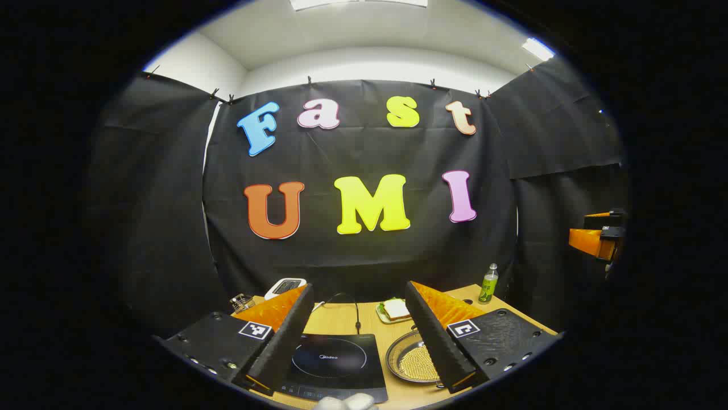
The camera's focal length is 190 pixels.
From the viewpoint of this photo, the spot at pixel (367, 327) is 505 mm away.
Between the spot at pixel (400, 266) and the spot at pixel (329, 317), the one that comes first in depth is the spot at pixel (329, 317).
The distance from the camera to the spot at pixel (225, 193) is 714 mm.
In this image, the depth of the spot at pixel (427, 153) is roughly 826 mm.
